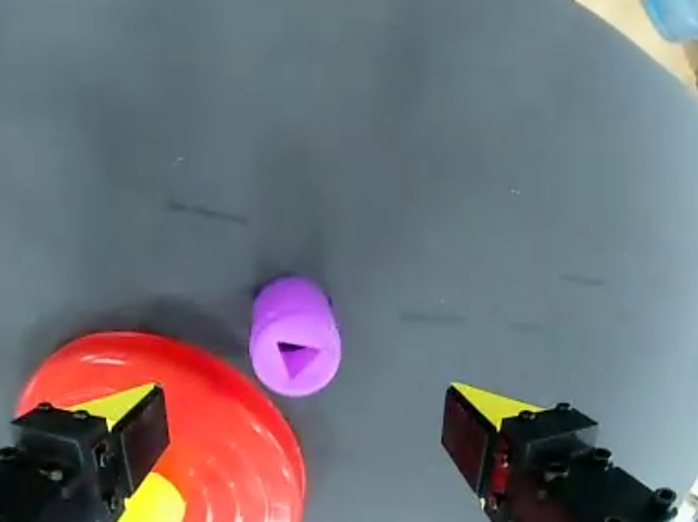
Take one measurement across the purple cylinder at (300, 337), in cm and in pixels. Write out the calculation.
Physical span ≈ 3.0 cm
Edges: (250, 337), (339, 337)
Apparent span = 339 − 250 = 89 px
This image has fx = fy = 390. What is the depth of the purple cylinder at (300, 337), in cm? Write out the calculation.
Depth = focal length × physical span ÷ apparent span = 390 × 3.0 ÷ 89 = 13.1 cm
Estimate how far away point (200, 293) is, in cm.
17.3
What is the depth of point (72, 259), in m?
0.165
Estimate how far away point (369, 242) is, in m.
0.177
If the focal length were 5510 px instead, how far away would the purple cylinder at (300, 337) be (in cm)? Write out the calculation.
Depth = focal length × physical span ÷ apparent span = 5510 × 3.0 ÷ 89 = 185.7 cm
